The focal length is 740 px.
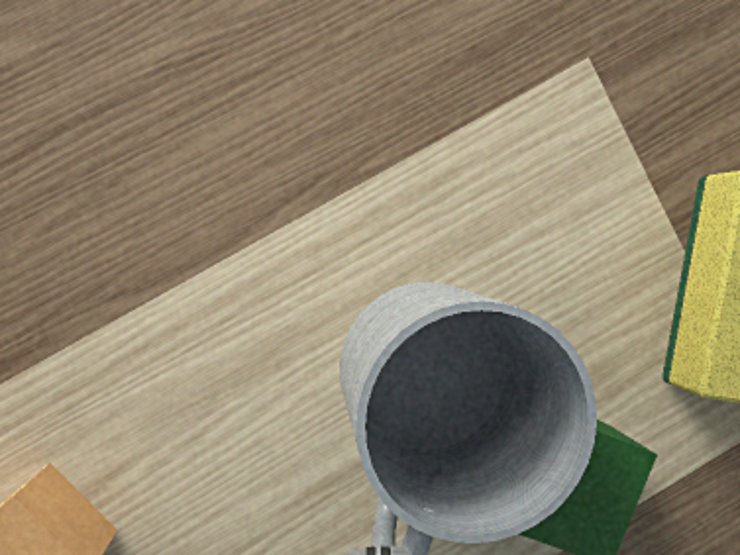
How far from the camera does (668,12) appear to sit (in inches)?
13.78

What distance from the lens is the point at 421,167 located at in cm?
34.3

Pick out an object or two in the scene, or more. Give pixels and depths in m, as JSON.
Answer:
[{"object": "mug", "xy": [464, 414], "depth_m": 0.347}]

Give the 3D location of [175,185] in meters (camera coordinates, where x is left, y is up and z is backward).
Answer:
(0.086, 0.041, -0.334)

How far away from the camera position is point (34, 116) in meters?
0.326

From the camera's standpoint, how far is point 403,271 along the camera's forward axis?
1.131 ft

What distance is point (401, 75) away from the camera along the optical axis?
34.0 cm

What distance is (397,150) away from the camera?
342 millimetres

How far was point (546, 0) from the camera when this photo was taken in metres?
0.344

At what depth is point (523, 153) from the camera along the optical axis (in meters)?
0.347

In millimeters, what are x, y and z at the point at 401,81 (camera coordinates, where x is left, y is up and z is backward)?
(-15, 90, -340)
